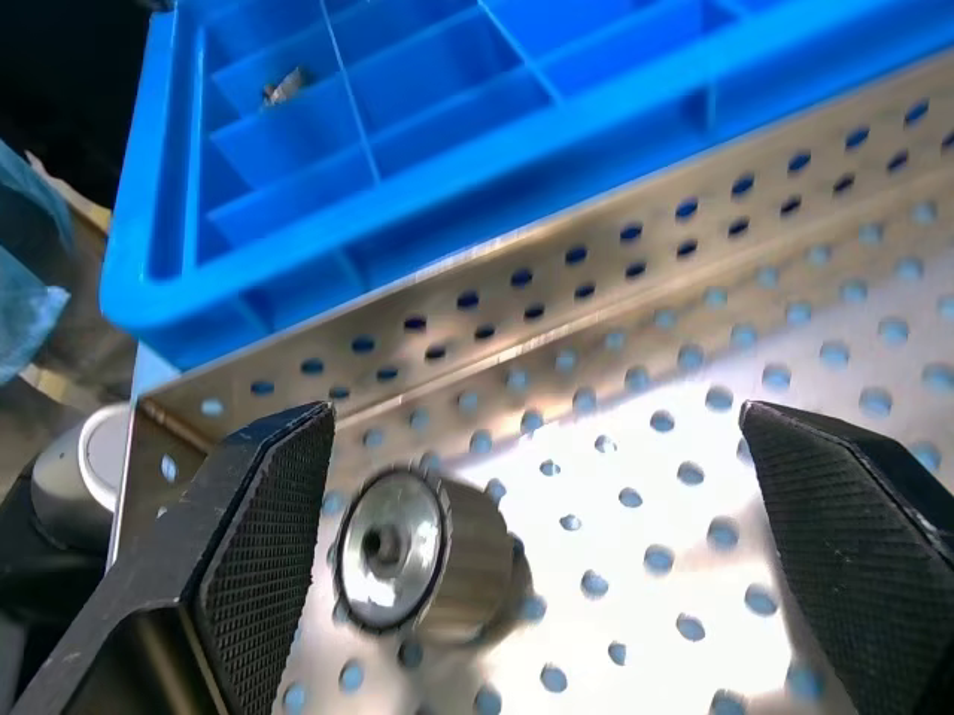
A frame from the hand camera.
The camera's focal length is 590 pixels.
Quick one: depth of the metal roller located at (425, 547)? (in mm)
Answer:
110
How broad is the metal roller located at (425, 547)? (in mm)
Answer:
36
